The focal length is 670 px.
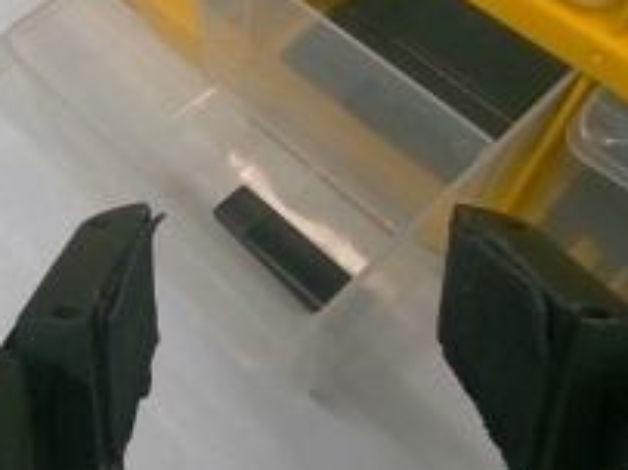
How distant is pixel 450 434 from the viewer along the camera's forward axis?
237 mm

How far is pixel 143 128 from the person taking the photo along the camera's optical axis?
288mm

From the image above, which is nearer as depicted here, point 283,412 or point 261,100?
point 283,412

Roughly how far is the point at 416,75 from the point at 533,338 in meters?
0.206

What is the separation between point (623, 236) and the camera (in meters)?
0.211

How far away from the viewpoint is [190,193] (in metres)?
0.274

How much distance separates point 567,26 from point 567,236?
0.085m

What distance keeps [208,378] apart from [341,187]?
0.092m

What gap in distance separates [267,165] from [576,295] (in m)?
0.211

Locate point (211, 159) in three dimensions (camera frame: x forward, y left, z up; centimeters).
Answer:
(28.2, 4.4, 3.2)

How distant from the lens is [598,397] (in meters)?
0.079

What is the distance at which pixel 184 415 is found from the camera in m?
0.232

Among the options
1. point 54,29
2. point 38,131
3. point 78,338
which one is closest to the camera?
point 78,338

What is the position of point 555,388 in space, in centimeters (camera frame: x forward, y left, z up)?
(8.0, -2.7, -1.8)

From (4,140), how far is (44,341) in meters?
0.240

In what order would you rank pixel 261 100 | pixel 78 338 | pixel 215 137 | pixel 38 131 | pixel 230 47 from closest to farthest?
pixel 78 338
pixel 38 131
pixel 230 47
pixel 261 100
pixel 215 137

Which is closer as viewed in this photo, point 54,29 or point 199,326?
point 54,29

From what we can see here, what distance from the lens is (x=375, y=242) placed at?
267mm

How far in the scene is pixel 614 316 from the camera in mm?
77

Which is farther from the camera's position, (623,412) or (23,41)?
(23,41)

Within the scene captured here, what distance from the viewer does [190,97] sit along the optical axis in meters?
0.297

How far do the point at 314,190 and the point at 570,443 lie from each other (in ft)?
0.666

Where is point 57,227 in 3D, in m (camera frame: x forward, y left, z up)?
(0.262, 0.104, 0.003)
